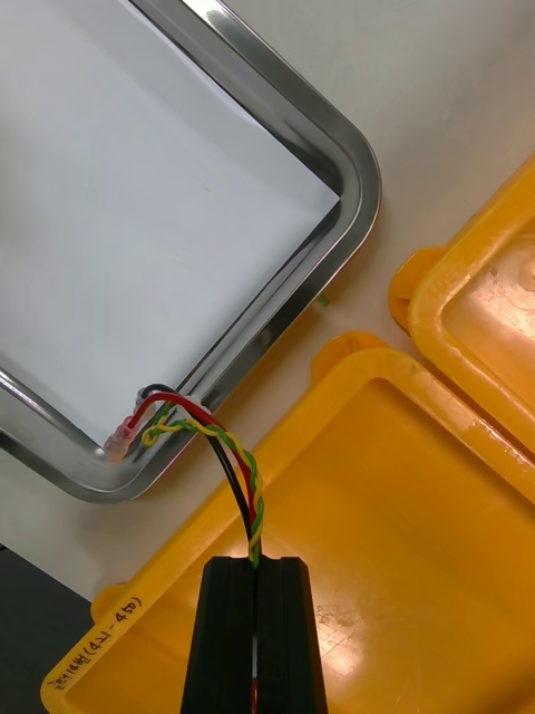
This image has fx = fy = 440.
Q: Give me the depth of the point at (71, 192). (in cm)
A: Roughly 24.4 cm
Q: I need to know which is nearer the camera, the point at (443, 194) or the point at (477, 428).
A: The point at (477, 428)
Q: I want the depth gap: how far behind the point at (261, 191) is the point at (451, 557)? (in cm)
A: Roughly 6.4 cm
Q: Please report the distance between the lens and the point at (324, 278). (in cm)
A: Roughly 22.7 cm
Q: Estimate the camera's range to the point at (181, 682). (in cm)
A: Roughly 32.9 cm
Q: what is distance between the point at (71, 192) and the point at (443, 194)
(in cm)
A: Roughly 20.6 cm
